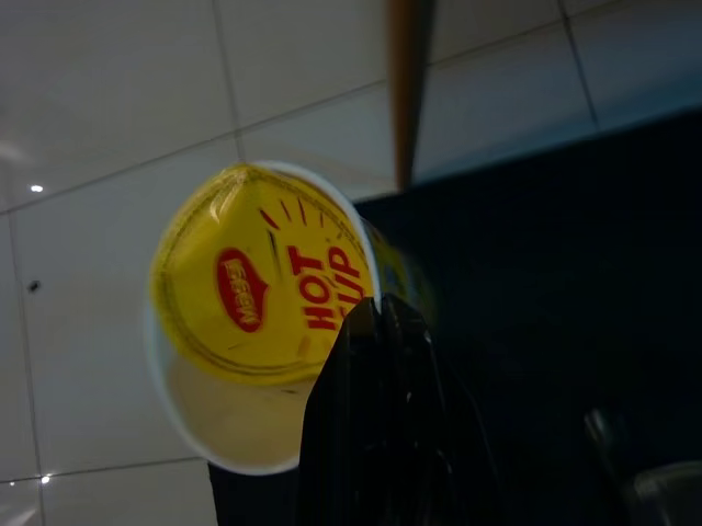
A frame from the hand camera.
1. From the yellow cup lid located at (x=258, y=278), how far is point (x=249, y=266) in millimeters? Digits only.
5
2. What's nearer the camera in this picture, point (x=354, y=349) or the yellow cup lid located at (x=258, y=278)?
point (x=354, y=349)
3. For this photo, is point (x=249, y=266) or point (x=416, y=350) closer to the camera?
point (x=416, y=350)
